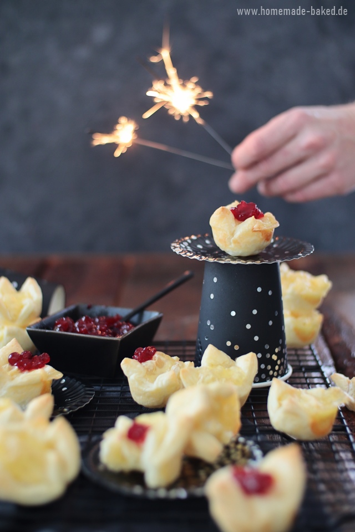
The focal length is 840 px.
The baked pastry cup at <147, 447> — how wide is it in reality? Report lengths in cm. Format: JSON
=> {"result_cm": 4.9}
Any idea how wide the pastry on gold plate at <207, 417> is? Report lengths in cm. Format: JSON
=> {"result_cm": 4.8}
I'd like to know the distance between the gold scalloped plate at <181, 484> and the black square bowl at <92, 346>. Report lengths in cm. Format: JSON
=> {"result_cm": 20.3}
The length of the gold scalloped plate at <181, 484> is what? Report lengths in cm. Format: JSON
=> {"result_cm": 10.3}
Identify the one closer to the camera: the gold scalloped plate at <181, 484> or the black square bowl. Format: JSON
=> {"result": "gold scalloped plate"}
